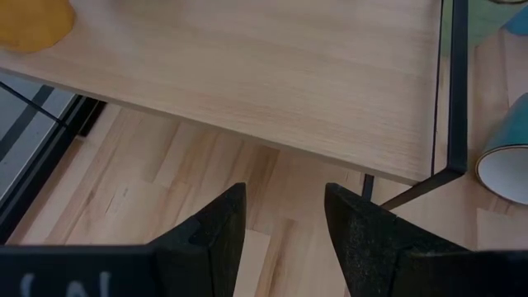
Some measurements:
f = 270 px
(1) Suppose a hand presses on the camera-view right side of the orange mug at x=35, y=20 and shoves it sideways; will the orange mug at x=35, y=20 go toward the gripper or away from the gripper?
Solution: away from the gripper
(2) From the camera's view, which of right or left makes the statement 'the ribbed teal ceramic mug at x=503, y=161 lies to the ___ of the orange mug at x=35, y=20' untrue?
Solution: left
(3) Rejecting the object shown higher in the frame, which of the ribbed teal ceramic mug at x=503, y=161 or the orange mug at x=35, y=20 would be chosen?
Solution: the ribbed teal ceramic mug
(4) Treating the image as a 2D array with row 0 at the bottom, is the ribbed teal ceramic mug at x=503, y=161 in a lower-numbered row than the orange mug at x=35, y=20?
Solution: yes
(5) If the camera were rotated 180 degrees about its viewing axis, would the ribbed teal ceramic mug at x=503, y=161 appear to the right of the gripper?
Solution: no
